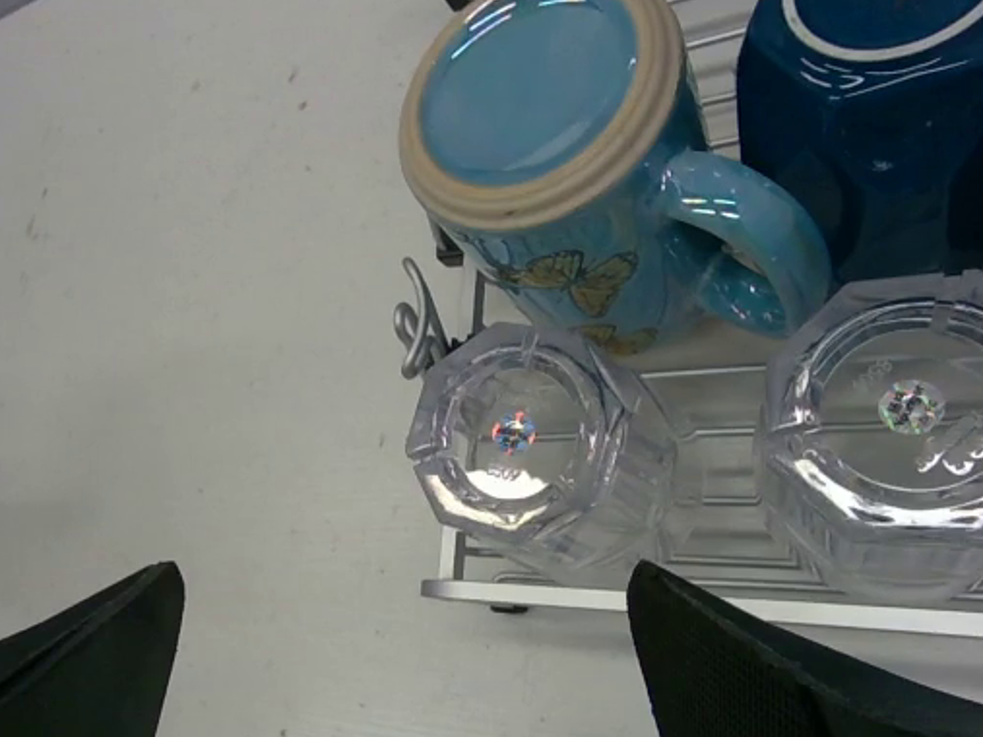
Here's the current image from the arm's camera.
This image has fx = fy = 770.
Input: Versus the dark blue mug @ (887, 134), is the light blue mug @ (547, 144) further right or further left in the image?
A. left B. right
Output: A
Input: Advancing 5cm: do the gripper fingertips stop short of the light blue mug @ (547, 144)?
A. Yes B. No
Output: A
